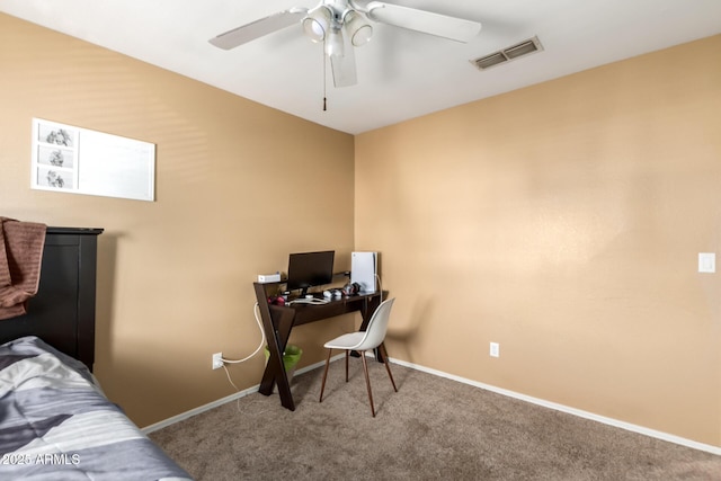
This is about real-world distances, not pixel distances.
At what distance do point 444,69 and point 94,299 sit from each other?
2604 mm

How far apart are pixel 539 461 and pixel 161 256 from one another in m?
2.66

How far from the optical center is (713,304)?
6.57ft

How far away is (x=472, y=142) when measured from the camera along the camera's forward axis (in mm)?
2959

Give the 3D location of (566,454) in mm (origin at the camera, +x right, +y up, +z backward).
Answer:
(1208, -1257, -1997)

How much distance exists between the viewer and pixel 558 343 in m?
2.52

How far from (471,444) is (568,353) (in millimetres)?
1008

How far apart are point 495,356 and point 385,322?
3.27 feet

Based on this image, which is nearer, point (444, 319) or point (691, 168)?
point (691, 168)

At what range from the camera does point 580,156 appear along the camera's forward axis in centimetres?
243

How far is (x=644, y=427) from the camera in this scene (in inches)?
86.1

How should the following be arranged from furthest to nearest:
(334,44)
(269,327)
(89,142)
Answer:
(269,327) > (89,142) > (334,44)

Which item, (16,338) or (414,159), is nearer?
(16,338)

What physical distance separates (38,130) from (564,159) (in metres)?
3.32

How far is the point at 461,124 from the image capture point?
3.02 m

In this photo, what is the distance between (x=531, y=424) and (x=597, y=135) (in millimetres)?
2039

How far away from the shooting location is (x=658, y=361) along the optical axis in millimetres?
2150

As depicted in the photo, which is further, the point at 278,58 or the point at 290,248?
the point at 290,248

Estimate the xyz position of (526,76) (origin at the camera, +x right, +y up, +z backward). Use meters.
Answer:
(1.22, 1.21, -2.50)

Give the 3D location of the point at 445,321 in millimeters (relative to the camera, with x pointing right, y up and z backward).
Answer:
(778, -742, -3109)

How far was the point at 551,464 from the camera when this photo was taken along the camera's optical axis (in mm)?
1913

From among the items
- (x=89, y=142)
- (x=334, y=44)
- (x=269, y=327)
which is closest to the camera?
(x=334, y=44)

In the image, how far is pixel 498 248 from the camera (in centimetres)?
281
